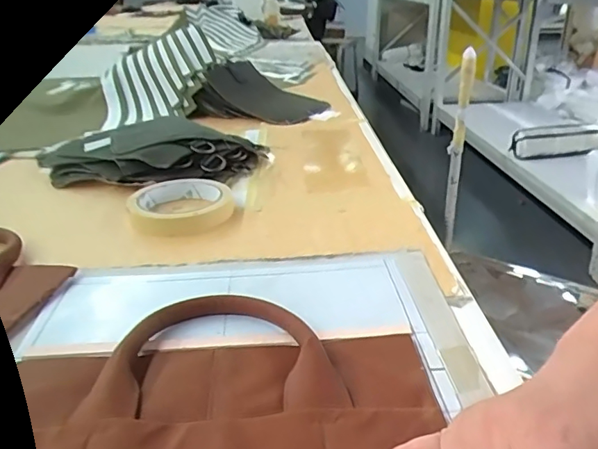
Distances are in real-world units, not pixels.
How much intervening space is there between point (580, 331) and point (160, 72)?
0.75 metres

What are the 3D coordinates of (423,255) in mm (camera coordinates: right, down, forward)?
(98, 24, 424)

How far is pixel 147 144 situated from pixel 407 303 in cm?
36.2

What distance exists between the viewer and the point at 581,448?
0.18 metres

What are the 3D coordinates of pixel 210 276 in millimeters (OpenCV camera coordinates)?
(-67, 39, 408)

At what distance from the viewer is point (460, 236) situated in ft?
7.34

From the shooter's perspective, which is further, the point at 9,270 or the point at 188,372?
the point at 9,270

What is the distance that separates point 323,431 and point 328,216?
10.90 inches

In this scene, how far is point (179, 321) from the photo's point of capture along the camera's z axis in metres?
0.35

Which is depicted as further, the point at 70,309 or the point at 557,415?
the point at 70,309

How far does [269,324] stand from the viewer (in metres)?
0.34

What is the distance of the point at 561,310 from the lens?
826 millimetres

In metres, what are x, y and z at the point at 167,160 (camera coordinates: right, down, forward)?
(-0.139, -0.068, 0.572)

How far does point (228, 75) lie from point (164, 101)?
4.41 inches

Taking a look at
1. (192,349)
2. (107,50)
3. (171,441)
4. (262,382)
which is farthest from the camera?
(107,50)

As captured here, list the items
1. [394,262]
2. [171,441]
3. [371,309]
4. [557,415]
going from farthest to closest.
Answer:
[394,262], [371,309], [171,441], [557,415]

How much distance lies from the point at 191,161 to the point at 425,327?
339 mm

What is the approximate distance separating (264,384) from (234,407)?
0.083ft

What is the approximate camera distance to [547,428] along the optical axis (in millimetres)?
188

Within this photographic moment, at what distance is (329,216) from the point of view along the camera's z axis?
510 mm

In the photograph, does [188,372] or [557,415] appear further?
[188,372]

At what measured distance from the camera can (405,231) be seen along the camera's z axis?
18.52 inches

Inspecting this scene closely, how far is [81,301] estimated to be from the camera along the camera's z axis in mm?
385
